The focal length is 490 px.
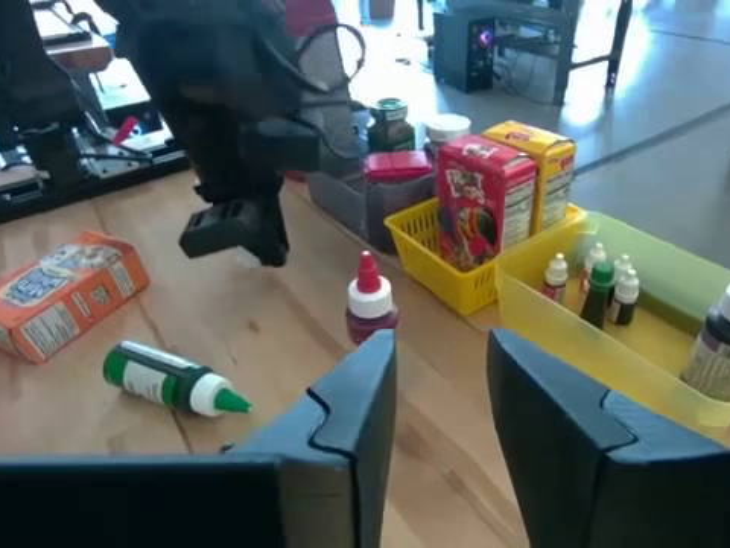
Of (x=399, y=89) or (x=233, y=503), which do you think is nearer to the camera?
(x=233, y=503)

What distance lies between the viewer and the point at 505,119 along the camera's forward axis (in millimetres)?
3079

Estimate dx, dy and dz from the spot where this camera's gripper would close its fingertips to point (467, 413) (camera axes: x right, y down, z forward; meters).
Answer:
(0.053, 0.079, 0.233)

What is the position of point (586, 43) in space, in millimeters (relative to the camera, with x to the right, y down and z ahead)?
(1613, -1678, 3443)

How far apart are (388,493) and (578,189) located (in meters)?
2.286

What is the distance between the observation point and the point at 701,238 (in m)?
1.871

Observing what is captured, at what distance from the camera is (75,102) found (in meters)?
0.607

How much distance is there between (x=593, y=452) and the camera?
2.37 inches

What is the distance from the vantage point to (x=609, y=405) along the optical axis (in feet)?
0.224

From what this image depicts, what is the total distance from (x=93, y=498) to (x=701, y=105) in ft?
12.584

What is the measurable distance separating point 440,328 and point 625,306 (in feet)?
0.493

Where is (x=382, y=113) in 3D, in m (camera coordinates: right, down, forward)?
(0.020, -0.173, 0.531)

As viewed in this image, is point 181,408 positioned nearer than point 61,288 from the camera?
Yes

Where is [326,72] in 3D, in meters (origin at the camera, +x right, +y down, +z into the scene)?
(-0.045, -0.240, 0.592)

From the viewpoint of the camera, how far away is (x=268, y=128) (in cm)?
38.4

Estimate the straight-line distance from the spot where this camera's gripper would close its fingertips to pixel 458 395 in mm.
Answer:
260

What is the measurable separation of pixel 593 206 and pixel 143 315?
6.920 feet

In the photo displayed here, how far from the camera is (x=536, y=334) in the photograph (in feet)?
1.169

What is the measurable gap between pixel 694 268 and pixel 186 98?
1.283 feet

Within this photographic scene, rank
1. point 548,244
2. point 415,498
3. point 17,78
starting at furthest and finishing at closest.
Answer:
1. point 17,78
2. point 548,244
3. point 415,498

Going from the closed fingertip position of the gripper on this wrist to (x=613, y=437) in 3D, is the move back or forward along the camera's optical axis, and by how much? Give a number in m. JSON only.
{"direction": "back", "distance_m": 0.049}

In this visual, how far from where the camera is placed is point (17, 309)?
0.414 meters

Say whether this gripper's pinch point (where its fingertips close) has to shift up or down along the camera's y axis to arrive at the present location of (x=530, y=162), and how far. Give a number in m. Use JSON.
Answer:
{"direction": "up", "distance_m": 0.104}

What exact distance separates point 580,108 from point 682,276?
3.190 m

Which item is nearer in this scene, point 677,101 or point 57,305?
point 57,305

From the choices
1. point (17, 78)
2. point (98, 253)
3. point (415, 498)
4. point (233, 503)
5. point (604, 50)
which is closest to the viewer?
point (233, 503)

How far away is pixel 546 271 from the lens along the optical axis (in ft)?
1.321
